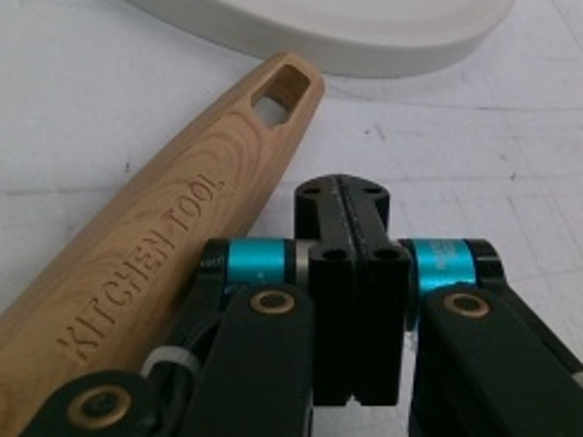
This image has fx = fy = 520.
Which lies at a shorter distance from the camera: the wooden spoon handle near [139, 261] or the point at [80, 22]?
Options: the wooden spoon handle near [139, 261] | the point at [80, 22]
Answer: the wooden spoon handle near [139, 261]
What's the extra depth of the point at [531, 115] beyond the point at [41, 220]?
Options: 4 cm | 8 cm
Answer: 8 cm
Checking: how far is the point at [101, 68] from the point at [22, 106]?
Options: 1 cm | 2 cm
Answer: 2 cm
